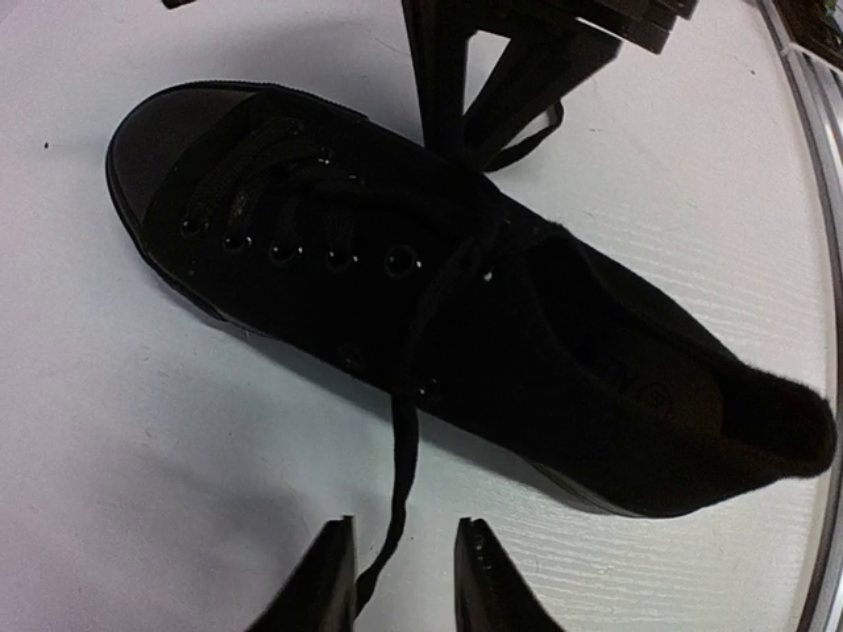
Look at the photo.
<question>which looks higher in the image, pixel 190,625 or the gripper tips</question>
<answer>The gripper tips are higher in the image.</answer>
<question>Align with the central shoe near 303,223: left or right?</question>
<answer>Looks like left.</answer>
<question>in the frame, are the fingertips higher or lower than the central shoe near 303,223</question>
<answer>The fingertips are lower in the frame.</answer>
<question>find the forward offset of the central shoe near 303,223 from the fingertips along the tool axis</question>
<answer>Close to 5.1 centimeters.</answer>
